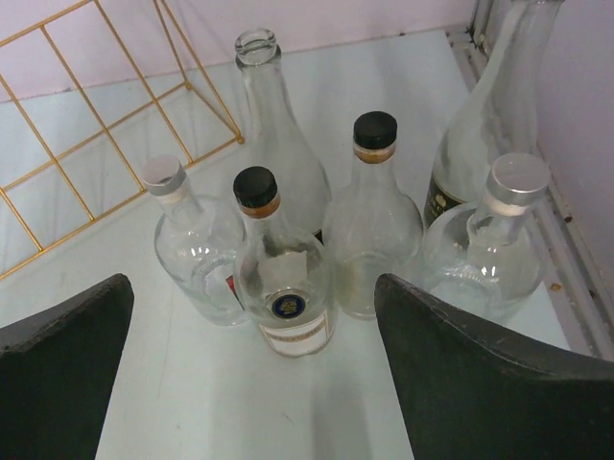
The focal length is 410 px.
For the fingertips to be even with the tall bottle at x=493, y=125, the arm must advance 19.1 cm.
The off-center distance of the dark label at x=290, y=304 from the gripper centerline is 3.1 cm right.
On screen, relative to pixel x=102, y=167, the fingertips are lower.
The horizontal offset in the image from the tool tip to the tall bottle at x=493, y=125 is 19.2 cm right.
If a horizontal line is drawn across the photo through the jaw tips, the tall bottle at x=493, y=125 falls above it.
